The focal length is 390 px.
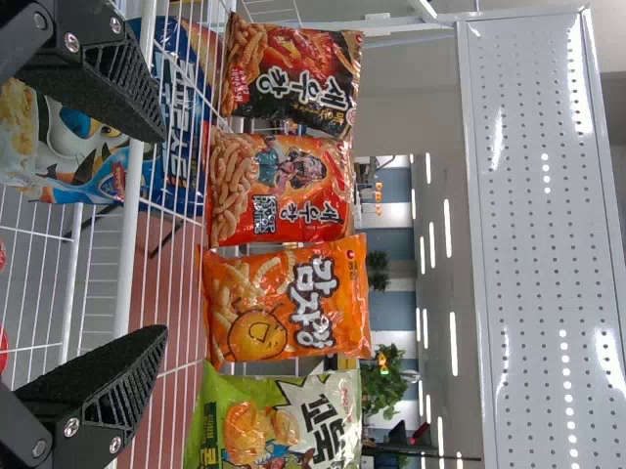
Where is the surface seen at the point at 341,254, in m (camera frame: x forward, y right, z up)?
(0.515, 0.033, -0.030)

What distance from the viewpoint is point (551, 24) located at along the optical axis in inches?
22.23

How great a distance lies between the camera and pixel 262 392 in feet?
1.623

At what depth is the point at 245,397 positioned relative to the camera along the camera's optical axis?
47.2 cm

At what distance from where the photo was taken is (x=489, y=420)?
48.0 cm

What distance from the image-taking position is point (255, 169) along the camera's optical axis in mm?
508

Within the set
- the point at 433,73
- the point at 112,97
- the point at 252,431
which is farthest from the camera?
the point at 433,73

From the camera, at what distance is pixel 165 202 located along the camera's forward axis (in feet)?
1.700

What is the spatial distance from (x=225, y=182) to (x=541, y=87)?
18.33 inches

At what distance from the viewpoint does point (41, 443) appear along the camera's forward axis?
9.3cm

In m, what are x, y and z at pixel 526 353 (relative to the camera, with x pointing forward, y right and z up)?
(0.488, 0.267, -0.155)

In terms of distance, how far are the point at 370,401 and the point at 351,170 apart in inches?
314.65

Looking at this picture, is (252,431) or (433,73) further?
(433,73)

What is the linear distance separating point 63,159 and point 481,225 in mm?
553

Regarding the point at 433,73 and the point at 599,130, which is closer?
the point at 599,130

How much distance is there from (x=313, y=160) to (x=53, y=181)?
0.337 m

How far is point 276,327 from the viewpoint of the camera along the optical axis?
0.478 m
